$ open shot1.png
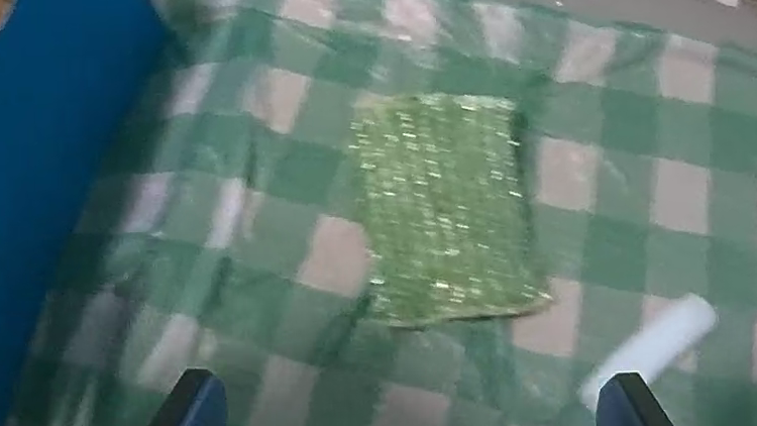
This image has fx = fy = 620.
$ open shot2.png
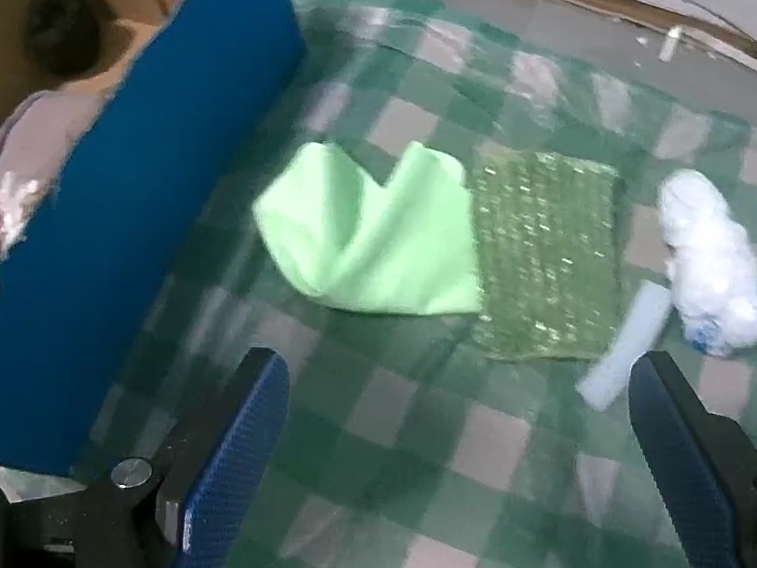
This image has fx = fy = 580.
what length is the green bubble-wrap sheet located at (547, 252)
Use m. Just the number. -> 0.106
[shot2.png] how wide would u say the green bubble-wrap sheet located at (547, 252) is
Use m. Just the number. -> 0.074
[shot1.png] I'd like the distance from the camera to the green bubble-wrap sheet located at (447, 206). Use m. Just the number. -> 0.273
